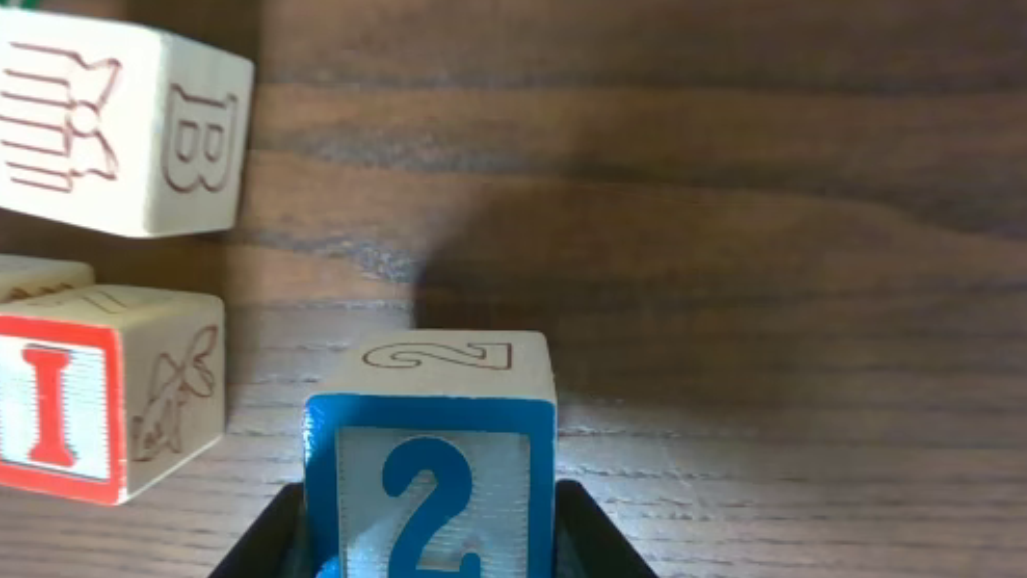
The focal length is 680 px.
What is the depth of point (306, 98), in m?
0.119
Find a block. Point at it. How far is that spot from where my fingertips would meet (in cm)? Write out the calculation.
Where the fingertips would meet: pixel (418, 536), depth ≈ 9.5 cm
Block: pixel (433, 406), depth ≈ 7.7 cm
Ahead = object depth - fingertip depth = 7.7 - 9.5 = -1.8 cm
Right of the fingertips ≈ 0.2 cm
Down from the fingertips ≈ -2.1 cm
Straight-line distance = sqrt(ahead^2 + right^2 + down^2) = sqrt((-1.8)^2 + 0.2^2 + (-2.1)^2) = 2.8 cm
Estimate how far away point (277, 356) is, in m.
0.128
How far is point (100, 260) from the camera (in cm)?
13.5
